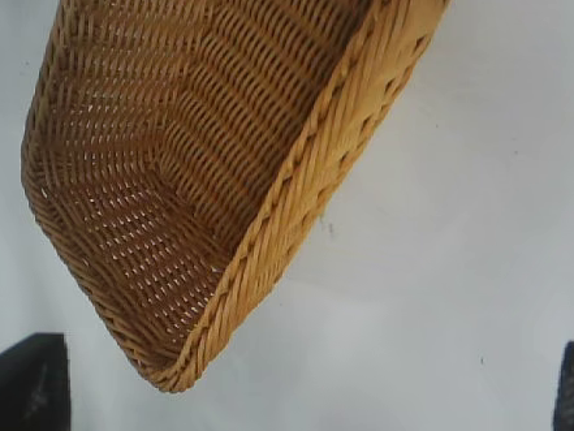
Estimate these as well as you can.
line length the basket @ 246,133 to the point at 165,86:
0.07 m
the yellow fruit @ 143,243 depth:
Not visible
